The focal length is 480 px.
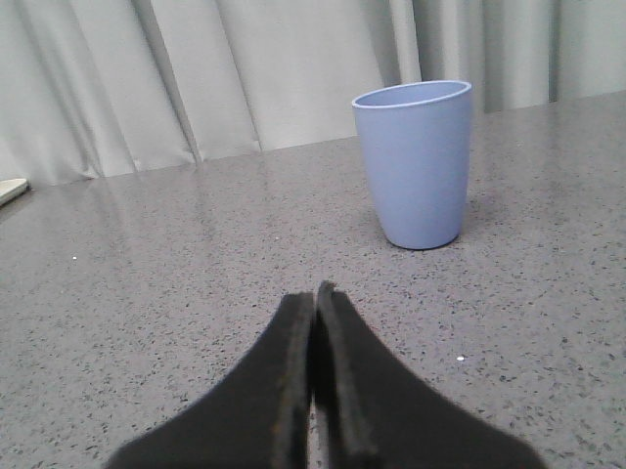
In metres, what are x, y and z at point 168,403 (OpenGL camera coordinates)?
(-0.070, -0.092, -0.234)

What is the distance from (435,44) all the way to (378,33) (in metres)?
0.088

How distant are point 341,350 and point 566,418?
0.484 ft

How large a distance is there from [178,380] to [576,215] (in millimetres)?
288

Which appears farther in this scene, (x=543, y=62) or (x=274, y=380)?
(x=543, y=62)

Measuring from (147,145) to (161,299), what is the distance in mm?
386

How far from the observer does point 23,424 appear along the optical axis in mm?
237

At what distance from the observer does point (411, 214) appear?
320 mm

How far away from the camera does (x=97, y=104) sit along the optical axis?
2.114 ft

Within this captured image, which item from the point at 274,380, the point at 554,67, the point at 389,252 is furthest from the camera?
the point at 554,67

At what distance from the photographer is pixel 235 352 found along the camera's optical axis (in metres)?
0.262

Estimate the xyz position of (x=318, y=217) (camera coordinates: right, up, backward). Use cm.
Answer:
(0.4, -0.4, -42.2)

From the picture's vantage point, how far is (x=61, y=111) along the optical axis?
0.652 metres

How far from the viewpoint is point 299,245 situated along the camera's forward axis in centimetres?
37.5

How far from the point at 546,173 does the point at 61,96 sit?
59.9 cm

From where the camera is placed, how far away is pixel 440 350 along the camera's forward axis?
23.7 cm

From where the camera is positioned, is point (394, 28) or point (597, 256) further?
point (394, 28)

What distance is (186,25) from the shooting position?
23.41 inches

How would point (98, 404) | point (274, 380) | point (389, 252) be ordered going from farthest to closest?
1. point (389, 252)
2. point (98, 404)
3. point (274, 380)

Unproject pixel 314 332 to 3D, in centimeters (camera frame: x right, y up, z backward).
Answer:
(0.0, -2.7, -10.8)

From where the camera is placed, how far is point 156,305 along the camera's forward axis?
0.325 m

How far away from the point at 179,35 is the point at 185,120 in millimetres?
112
